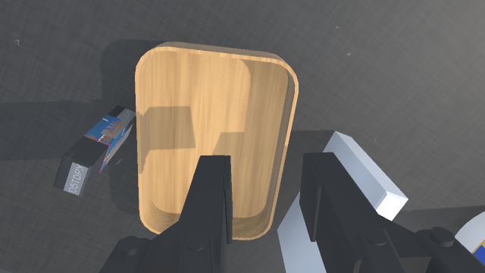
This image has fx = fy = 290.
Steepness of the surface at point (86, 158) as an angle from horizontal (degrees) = 90
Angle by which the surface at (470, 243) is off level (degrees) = 90
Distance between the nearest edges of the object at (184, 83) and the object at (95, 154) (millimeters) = 5
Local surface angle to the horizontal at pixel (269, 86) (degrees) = 0
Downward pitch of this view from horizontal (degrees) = 66
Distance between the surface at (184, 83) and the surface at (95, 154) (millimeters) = 56
